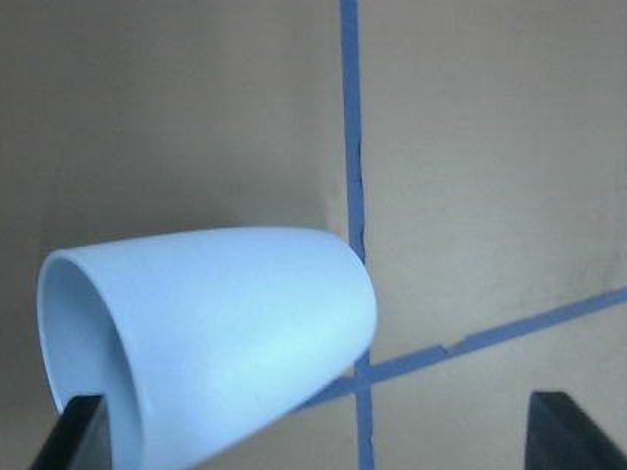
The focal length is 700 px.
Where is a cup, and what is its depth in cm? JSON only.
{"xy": [210, 332], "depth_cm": 21.3}
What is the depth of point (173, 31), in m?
0.267
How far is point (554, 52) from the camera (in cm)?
38.2
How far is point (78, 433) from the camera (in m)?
0.127
